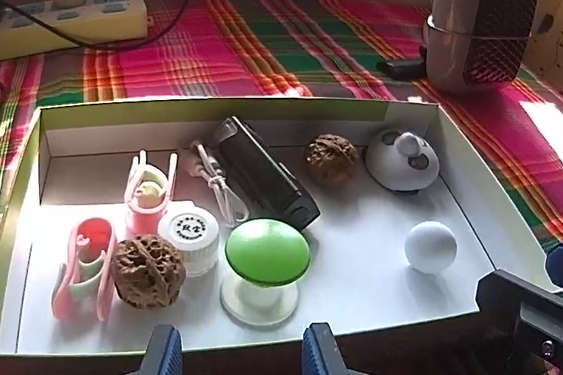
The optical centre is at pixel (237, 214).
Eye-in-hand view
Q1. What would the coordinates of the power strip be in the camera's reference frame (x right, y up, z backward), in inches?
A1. (-4.2, 7.0, -13.9)

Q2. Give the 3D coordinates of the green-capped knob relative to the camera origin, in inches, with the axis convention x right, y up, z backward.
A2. (0.4, -0.4, -6.8)

